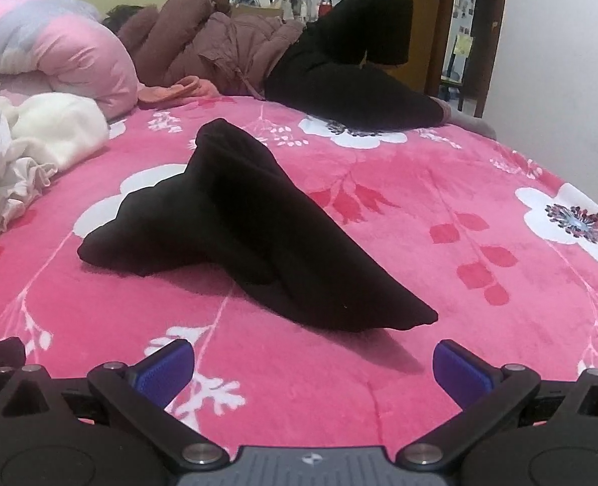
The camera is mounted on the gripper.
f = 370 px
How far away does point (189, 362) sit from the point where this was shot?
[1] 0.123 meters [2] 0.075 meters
1
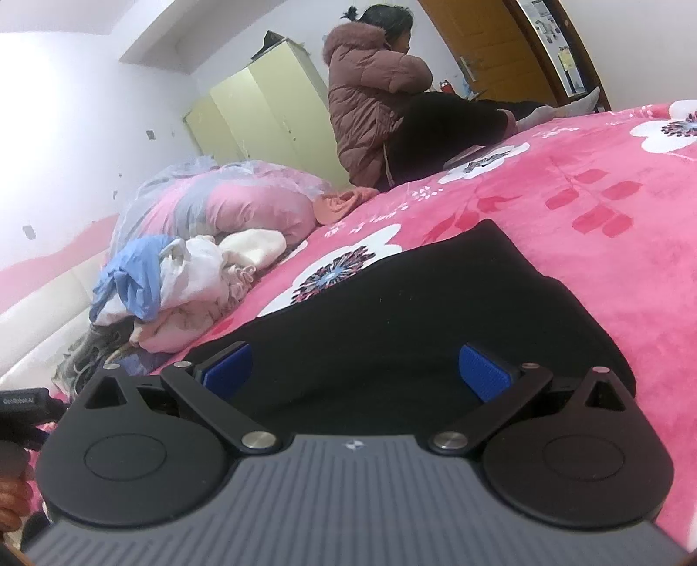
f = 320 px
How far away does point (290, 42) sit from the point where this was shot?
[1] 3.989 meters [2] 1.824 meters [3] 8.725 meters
2
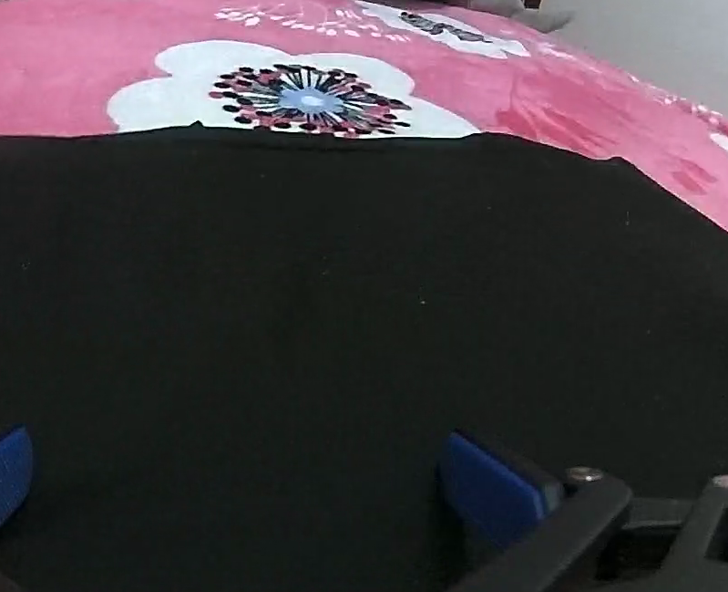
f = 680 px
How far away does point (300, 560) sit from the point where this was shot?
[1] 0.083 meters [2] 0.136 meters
2
